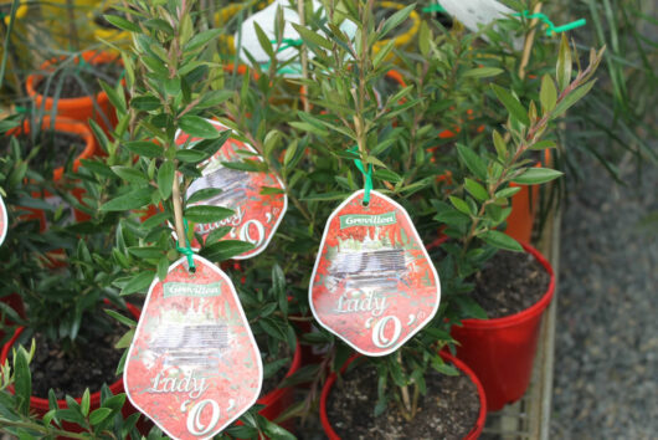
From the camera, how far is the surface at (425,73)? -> 93.0 cm
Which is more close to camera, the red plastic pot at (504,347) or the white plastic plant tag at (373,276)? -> the white plastic plant tag
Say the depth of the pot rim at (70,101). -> 139.8 cm
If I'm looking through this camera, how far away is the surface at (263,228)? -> 89.3 cm
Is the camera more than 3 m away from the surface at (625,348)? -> no
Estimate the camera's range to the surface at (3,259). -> 96.7 cm
